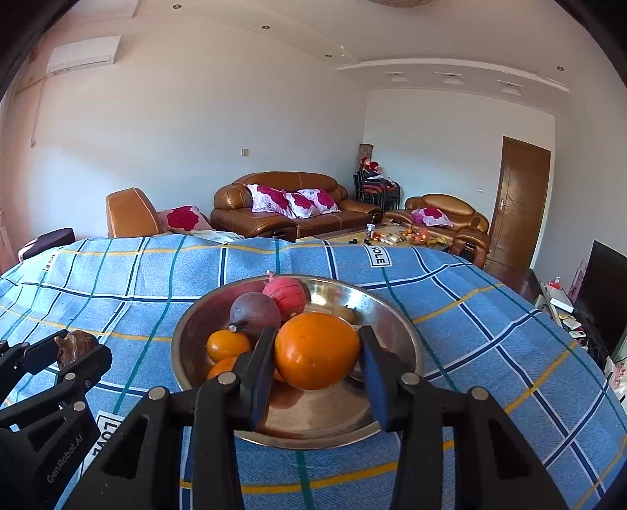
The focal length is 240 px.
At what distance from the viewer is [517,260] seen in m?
2.961

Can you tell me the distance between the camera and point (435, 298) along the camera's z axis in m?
0.306

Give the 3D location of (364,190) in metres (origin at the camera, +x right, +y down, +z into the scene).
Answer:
(0.797, -1.310, 3.763)

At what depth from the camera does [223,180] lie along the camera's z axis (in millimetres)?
2501

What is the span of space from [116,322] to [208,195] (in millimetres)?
2559

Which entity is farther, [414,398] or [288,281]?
[288,281]

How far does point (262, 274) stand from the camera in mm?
320

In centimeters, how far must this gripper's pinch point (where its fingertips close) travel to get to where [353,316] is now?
16.5

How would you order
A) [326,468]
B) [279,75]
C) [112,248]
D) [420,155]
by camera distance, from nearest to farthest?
[326,468], [112,248], [279,75], [420,155]

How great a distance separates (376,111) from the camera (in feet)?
12.346

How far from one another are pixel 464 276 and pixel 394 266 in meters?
0.116

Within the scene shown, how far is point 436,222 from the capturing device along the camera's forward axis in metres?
2.917

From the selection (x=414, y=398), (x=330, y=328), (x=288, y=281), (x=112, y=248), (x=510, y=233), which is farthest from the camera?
(x=510, y=233)

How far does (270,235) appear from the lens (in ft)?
6.823

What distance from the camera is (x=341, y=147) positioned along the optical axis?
12.242 feet

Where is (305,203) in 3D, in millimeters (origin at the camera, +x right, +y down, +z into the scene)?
(-120, -756, 2645)

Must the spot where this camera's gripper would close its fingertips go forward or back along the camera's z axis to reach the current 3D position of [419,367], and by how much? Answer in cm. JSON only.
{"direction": "forward", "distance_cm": 5.0}

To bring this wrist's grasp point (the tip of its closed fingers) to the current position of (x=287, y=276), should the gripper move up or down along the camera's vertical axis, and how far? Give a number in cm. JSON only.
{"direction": "up", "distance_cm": 2.8}

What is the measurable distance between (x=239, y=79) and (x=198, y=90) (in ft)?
1.816

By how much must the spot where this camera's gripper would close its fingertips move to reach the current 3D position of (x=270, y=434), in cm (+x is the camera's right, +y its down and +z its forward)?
(-3.5, 8.7, 2.0)

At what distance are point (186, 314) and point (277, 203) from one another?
228.9cm

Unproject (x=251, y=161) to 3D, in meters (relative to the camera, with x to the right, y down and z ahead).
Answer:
(-0.792, -1.336, 2.678)

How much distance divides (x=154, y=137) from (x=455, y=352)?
270.4 centimetres

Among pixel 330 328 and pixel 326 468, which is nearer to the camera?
pixel 330 328

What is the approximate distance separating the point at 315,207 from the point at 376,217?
1108 mm

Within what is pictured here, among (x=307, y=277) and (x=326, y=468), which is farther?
(x=307, y=277)

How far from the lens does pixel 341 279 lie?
0.336 m
